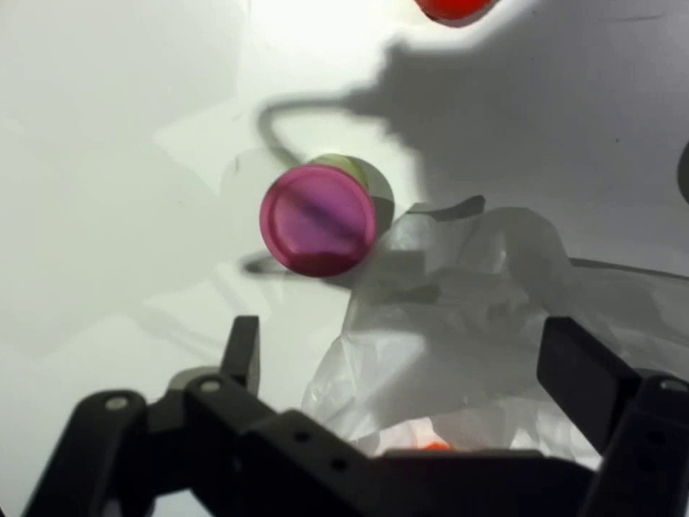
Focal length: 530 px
By how much does the camera's distance to pixel 146,393 exceed its distance to the pink-lidded tub near 317,220? Use a full sentence. Subtracting the depth of the pink-lidded tub near 317,220 from that of pixel 146,393 gives 4.8 inches.
Estimate the camera's range to pixel 381,164. Use a full sentence. In camera coordinates, pixel 381,164 has a depth of 10.6 inches.
Which is nearer in depth, pixel 345,64 or pixel 433,428? Use a full sentence. Looking at pixel 345,64 and pixel 433,428, the camera sits closer to pixel 345,64.
Camera distance of pixel 59,284? Use a full sentence. Pixel 59,284 appears at a camera distance of 12.7 inches.
How far is pixel 393,339 from me, looking through this camera? Use a full sentence. From the lens, pixel 393,339 is about 9.6 inches away.
